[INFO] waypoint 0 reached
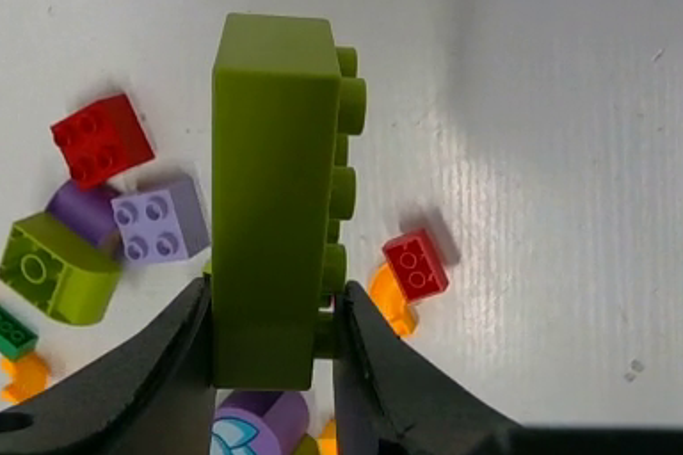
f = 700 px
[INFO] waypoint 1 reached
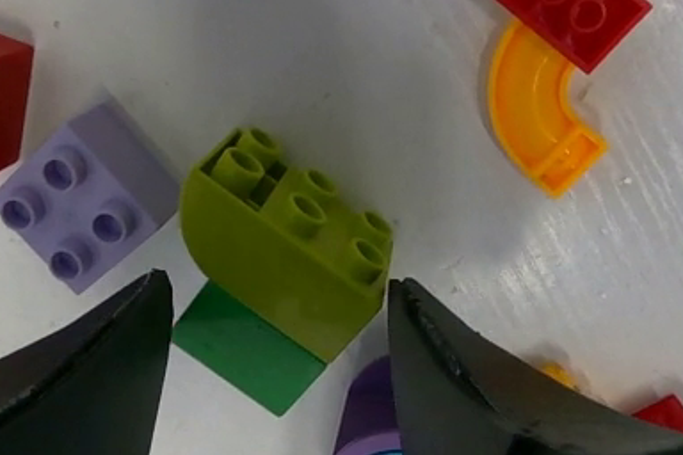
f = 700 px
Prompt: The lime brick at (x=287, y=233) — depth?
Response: 5.4 in

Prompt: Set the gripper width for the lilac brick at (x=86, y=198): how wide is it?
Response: 1.5 in

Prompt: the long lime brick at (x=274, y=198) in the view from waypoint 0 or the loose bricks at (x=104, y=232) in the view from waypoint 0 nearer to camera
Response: the long lime brick

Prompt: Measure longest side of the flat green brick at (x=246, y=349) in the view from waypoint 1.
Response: 1.2 in

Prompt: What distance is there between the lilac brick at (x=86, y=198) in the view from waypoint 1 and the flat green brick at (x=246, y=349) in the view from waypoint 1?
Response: 2.0 in

